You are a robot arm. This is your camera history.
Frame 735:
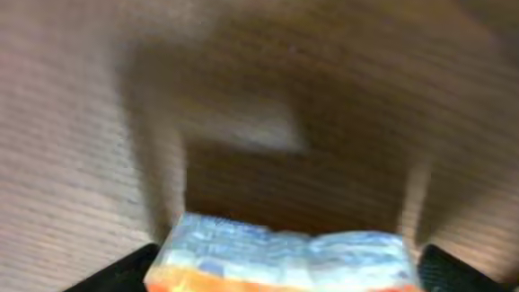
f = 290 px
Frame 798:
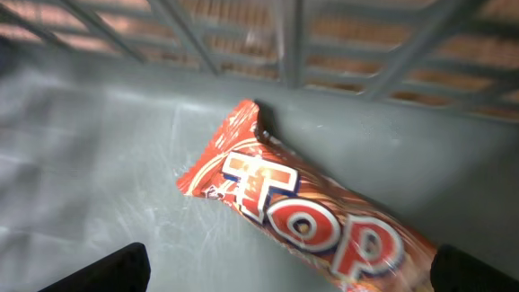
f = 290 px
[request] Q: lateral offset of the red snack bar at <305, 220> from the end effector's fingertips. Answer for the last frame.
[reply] 0.3 in right
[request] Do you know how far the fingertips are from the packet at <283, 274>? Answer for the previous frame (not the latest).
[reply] 0.8 in
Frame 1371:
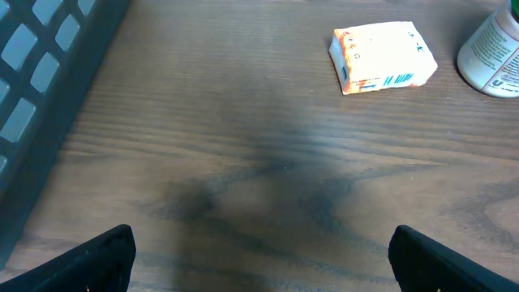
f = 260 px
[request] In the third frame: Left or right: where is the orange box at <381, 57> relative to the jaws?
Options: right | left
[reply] right
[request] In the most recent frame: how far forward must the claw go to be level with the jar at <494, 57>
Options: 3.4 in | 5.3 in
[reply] 5.3 in
